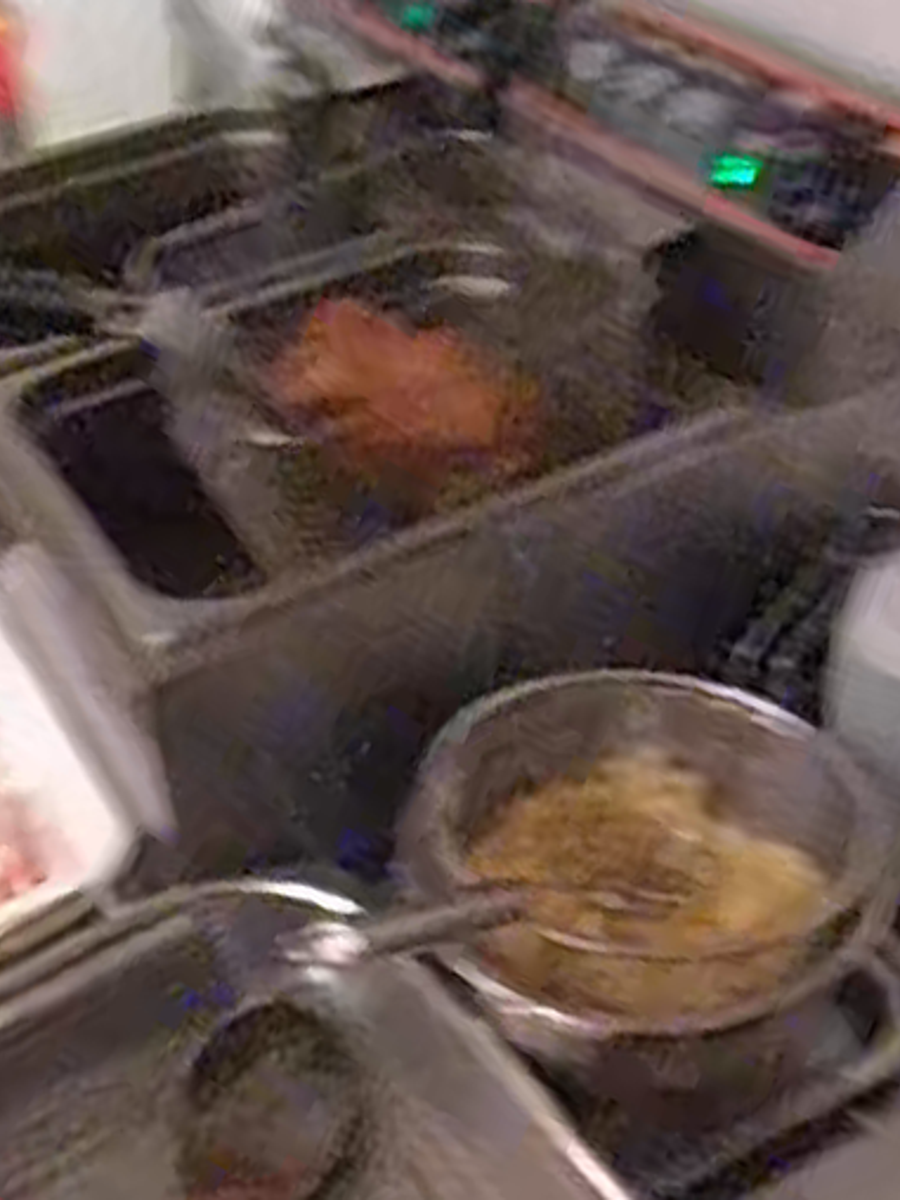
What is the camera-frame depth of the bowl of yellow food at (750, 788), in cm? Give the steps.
Edges: (397, 876), (895, 876)
Physical span parallel to the image plane ≈ 21.1 cm
Span in pixels = 895 - 397 = 498 px
Focal length ≈ 1650 px
Depth = focal length · physical span / span in pixels = 1650 · 21.1 / 498 = 69.9 cm
